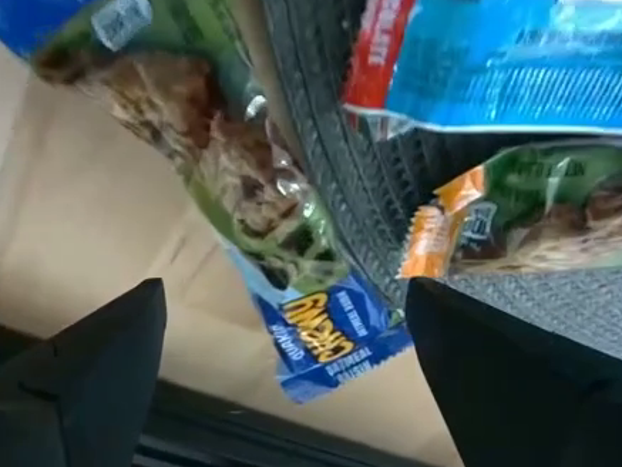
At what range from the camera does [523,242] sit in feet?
0.370

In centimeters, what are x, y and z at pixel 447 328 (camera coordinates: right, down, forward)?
(2.8, 1.9, 9.9)

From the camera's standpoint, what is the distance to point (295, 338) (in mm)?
122

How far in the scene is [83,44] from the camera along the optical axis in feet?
0.247

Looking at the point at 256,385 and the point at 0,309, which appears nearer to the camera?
the point at 0,309

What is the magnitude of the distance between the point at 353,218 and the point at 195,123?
5.0 centimetres

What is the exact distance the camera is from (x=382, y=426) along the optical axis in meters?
0.180

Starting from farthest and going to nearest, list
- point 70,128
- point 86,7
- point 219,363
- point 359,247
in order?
point 219,363 > point 359,247 > point 70,128 > point 86,7

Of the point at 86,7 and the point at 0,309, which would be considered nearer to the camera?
the point at 86,7

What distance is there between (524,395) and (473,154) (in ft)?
0.180

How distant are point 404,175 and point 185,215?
0.054 metres

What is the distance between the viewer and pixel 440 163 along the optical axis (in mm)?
112

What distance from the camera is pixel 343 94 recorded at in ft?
0.322

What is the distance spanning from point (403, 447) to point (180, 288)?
11.9 cm

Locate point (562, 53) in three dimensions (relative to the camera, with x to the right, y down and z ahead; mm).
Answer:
(44, -32, 87)

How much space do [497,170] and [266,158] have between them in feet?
0.175

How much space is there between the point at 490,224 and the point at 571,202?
0.017m

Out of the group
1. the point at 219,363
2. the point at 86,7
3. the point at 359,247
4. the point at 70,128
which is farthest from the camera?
the point at 219,363

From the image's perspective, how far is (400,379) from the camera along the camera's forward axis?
0.162 meters

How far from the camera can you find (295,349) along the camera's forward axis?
124 millimetres

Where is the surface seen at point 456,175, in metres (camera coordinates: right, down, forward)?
(0.034, -0.014, 0.114)

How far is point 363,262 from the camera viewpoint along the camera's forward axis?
0.408 feet

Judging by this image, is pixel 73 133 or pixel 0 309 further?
pixel 0 309
